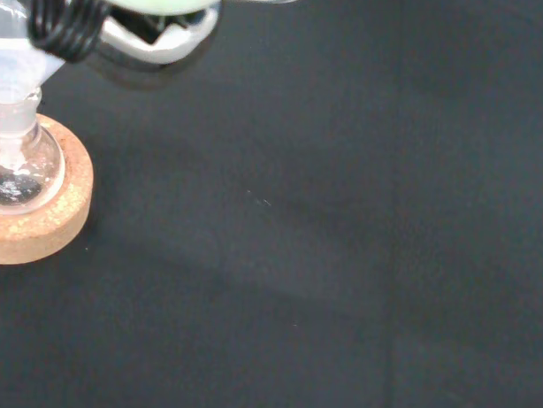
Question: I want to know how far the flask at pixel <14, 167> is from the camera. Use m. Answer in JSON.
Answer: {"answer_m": 0.26}

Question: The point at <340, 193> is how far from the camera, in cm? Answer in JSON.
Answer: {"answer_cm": 39}

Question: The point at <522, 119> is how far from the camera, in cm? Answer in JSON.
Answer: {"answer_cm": 51}

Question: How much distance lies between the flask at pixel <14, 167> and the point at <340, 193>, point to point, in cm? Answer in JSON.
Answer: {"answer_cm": 21}

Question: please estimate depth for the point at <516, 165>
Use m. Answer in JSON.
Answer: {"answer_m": 0.47}

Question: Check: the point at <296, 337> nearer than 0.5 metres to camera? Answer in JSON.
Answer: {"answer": true}

